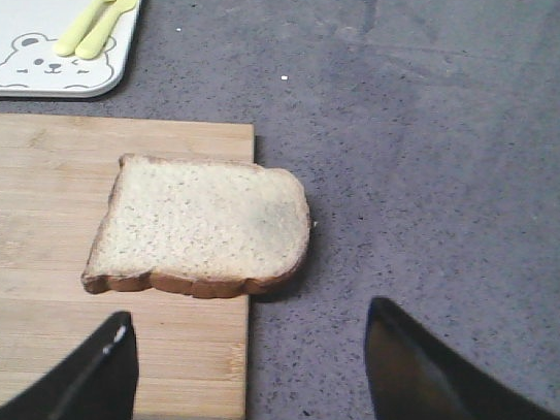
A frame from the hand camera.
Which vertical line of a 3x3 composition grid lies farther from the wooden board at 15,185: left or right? Right
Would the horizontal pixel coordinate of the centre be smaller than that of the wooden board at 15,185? No
